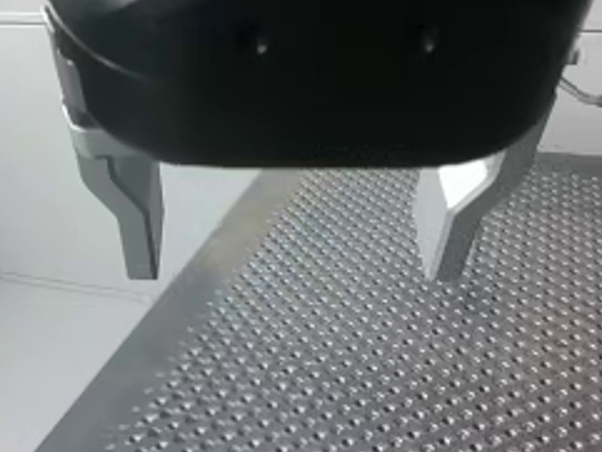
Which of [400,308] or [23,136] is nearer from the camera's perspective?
[400,308]

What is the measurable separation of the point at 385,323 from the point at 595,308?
0.558 feet

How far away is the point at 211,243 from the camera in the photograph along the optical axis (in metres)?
0.76

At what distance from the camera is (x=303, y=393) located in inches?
21.93

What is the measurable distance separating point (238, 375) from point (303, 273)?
154 mm

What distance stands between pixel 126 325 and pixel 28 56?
2.206 ft

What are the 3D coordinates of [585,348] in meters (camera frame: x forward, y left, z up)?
(0.597, -0.214, -0.093)

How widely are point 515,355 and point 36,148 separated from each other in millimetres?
1427

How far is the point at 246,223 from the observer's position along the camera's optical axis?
2.592 feet

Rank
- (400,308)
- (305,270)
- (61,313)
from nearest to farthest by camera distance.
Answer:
1. (400,308)
2. (305,270)
3. (61,313)

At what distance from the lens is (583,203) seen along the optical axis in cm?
80.8

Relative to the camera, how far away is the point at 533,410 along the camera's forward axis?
0.54m

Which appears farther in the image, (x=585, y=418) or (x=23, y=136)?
(x=23, y=136)

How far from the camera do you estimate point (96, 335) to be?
1791mm

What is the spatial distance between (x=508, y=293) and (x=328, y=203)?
233 mm

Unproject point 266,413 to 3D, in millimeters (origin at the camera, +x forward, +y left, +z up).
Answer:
(538, 25, -133)

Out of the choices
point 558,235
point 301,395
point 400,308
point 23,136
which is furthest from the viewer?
point 23,136

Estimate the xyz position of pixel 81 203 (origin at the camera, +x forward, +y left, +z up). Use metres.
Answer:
(1.793, 0.529, 0.054)

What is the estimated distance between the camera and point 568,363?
581 millimetres

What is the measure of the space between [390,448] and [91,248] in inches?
58.13

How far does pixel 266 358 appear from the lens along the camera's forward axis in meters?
0.59

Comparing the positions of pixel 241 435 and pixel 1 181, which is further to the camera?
pixel 1 181

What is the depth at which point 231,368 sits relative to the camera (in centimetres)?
58.2
